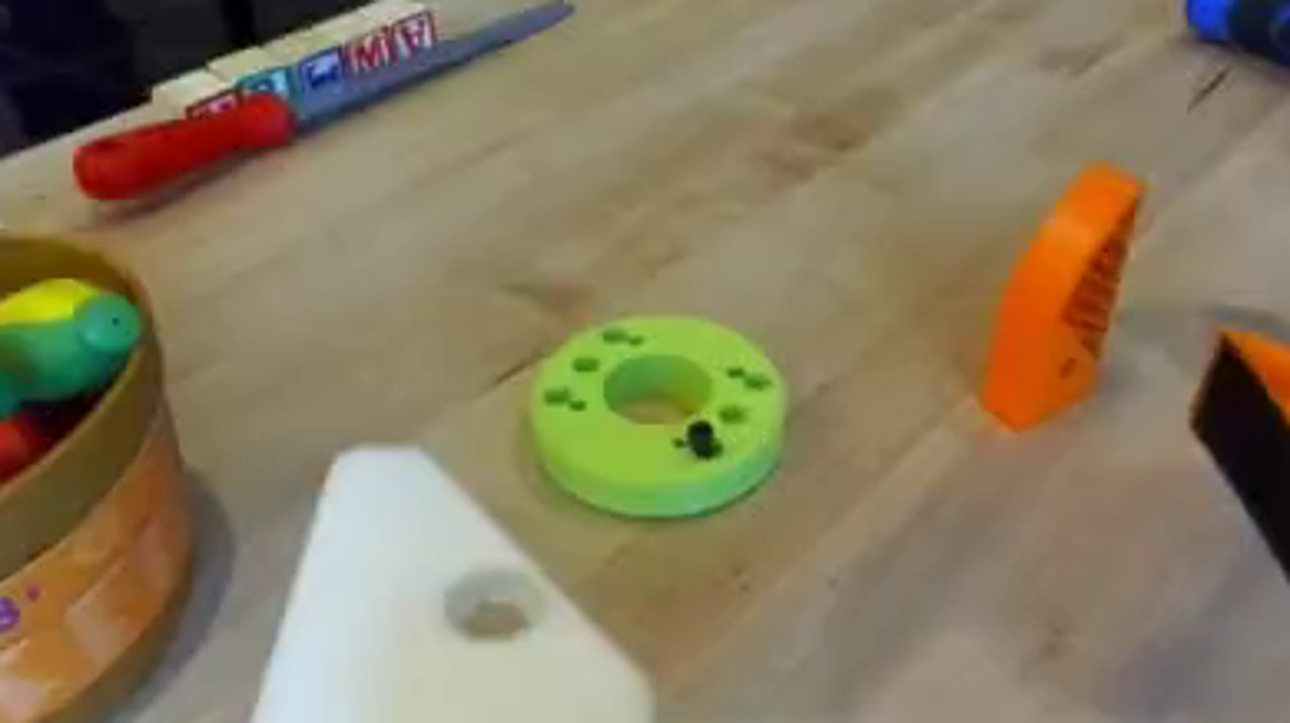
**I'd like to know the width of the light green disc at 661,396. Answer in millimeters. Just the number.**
84

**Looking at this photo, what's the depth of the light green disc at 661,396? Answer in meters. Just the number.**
0.434

